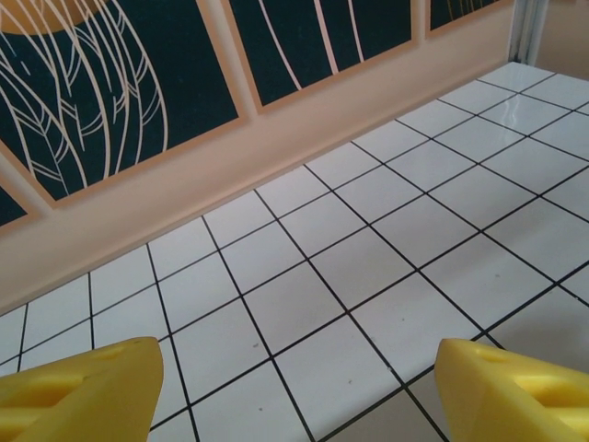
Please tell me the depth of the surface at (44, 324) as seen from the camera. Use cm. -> Estimated at 52.0 centimetres.
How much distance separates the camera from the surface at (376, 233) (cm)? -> Roughly 49.6 centimetres.
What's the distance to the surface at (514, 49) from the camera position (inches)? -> Its depth is about 30.4 inches.
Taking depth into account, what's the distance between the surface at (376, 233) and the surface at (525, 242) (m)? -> 0.176 metres
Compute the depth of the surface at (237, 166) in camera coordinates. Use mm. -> Roughly 641 millimetres.
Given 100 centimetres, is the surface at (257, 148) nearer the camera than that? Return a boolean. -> true
